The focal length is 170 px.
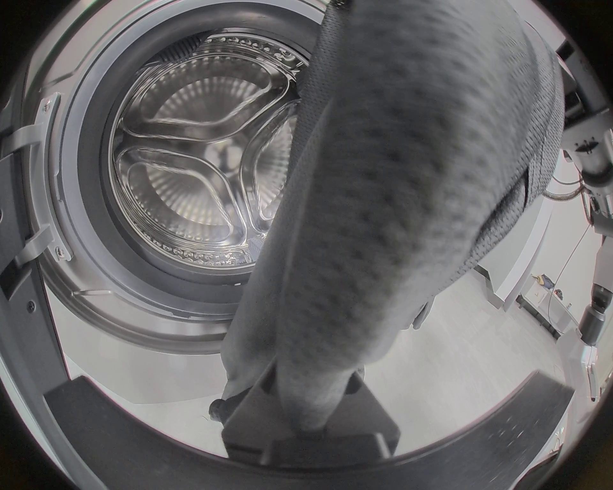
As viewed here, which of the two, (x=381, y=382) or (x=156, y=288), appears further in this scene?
(x=381, y=382)

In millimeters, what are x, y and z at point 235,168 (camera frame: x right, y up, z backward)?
(-162, 174, -343)

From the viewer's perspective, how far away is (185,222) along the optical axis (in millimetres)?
355

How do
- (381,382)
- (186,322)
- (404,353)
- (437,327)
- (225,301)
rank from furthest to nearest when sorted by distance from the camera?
(437,327)
(404,353)
(381,382)
(225,301)
(186,322)

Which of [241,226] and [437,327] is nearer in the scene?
[241,226]

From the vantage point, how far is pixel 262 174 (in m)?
0.40

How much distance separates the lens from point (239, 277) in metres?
0.24

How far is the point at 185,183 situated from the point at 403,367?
85.3cm

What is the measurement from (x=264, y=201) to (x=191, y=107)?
29.2 centimetres

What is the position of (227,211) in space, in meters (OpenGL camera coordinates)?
(-0.205, 0.085, -0.401)

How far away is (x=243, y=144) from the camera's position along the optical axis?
1.071 feet

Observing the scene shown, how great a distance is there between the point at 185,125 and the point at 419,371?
3.233 feet

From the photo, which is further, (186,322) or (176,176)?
(176,176)

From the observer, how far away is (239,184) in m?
0.37

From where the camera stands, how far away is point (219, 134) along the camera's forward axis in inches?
11.53

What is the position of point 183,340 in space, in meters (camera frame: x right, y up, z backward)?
(-0.144, -0.113, -0.150)

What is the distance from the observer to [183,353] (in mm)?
157

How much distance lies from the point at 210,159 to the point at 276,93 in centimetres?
22.4

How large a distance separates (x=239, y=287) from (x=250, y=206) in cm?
26.5

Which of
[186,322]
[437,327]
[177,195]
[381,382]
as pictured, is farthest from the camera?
[437,327]

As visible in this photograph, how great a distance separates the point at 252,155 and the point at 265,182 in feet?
0.27

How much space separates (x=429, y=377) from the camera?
0.41m

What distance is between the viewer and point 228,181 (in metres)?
0.35
